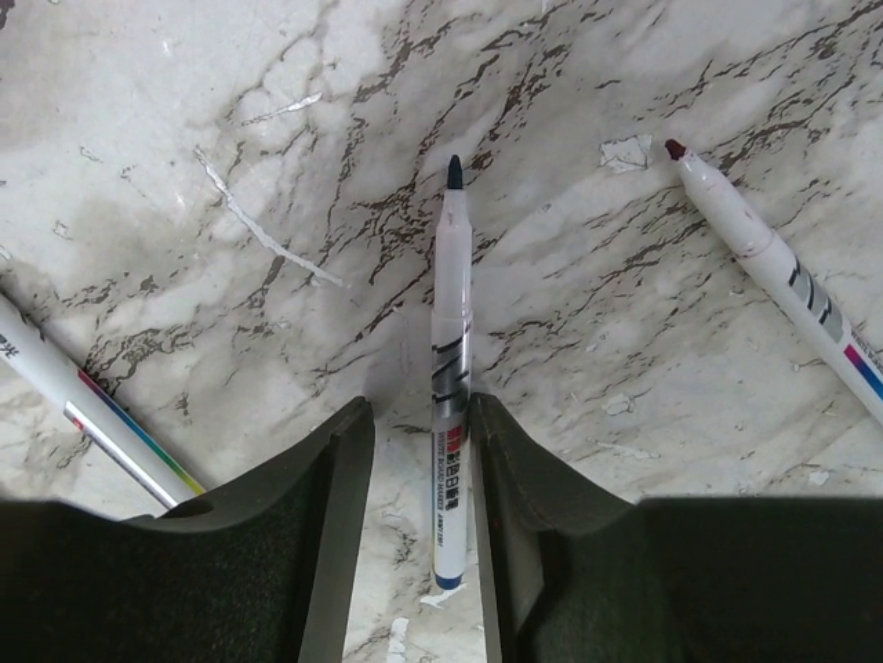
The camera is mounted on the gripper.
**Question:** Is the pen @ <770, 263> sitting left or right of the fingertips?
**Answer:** right

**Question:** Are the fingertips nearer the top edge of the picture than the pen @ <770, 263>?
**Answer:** no

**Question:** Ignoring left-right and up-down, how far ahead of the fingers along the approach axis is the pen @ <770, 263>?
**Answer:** roughly 0.8cm

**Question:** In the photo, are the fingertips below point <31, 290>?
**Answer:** yes

